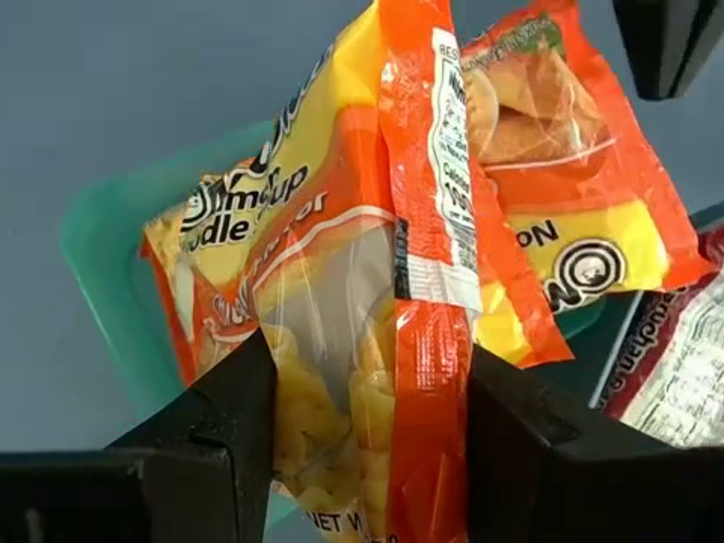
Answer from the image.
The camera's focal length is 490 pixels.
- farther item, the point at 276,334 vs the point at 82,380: the point at 82,380
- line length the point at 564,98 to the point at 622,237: 5.4 centimeters
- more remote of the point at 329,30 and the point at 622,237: the point at 329,30
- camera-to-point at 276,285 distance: 9.0 centimeters
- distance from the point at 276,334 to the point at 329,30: 23.1 centimeters
